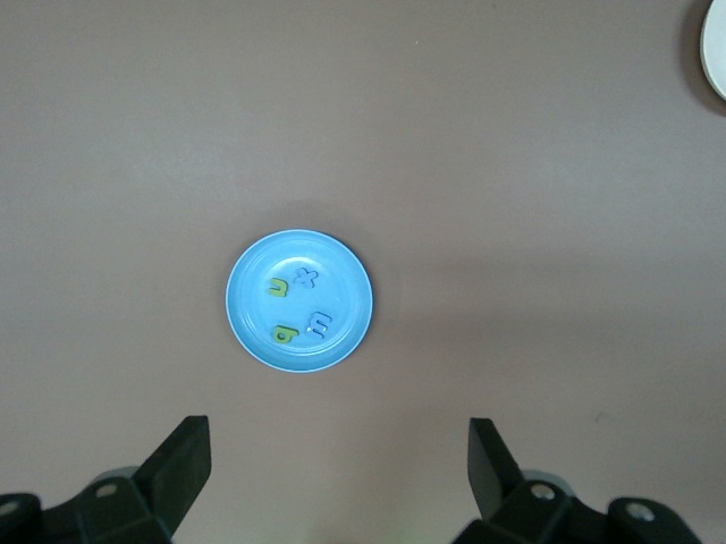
What's the depth to the spot at (610,236)? No need to be exact. Answer in a sentence.

The spot at (610,236) is at a depth of 62cm.

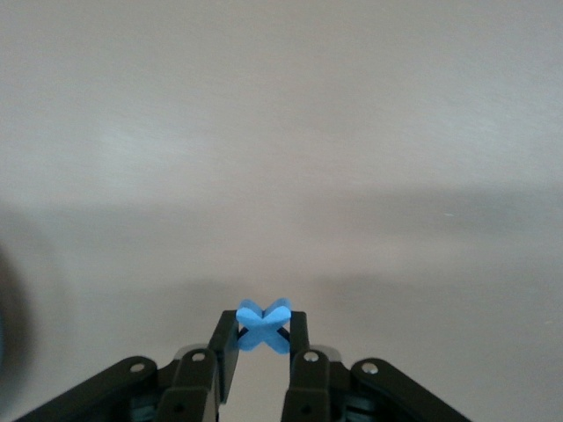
What's the depth to the spot at (25,402)? No need to be exact. Answer in a sentence.

The spot at (25,402) is at a depth of 26cm.

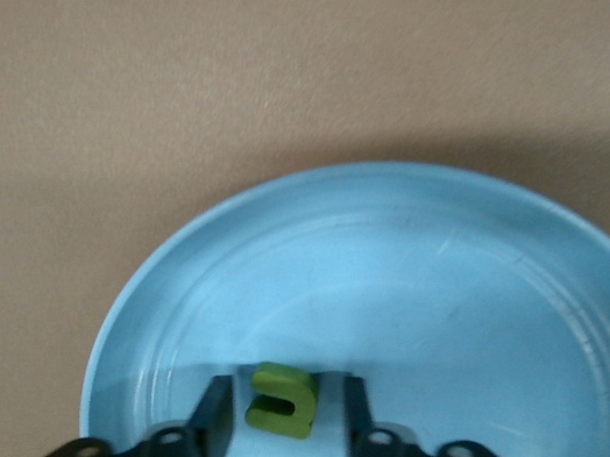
What's the depth to the spot at (292,259)? No need to be exact. Answer in a sentence.

The spot at (292,259) is at a depth of 15cm.

